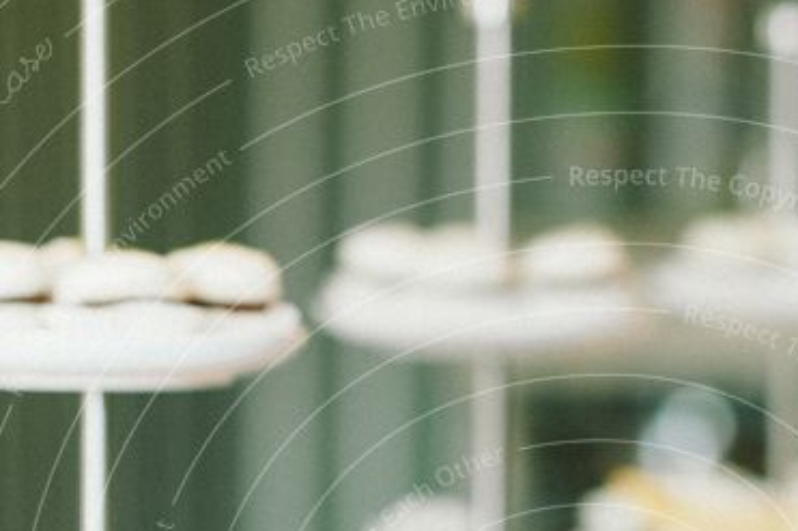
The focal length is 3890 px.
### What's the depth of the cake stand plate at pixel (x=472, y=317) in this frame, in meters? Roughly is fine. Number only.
1.99

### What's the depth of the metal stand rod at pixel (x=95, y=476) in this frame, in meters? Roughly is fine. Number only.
1.24

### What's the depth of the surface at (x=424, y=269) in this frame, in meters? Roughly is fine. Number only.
1.98

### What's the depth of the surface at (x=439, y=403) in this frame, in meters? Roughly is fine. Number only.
2.78

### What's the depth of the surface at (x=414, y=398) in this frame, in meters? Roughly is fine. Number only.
2.74

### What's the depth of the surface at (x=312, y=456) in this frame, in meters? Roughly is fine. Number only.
2.68

